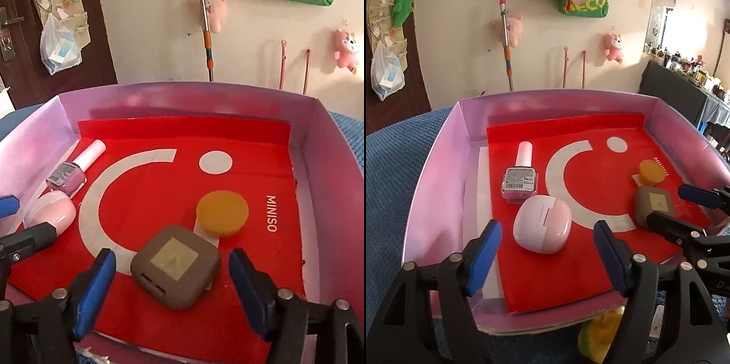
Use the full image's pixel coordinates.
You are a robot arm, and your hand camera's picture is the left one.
Prompt: What's the distance to the surface at (170, 357) from the camera position? Use cm. Format: JSON
Response: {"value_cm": 9.4}

Prompt: Say how far the brown square case at (175, 266) is from the surface at (187, 59). Use cm. Format: JSON
Response: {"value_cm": 128.6}

Prompt: Estimate the distance between the camera and the surface at (161, 198). Use cm. Format: JSON
Response: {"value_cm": 18.5}

Prompt: In this image, which is closer: the surface at (302, 202) or the brown square case at (175, 266)? Format: JSON
Response: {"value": "brown square case at (175, 266)"}

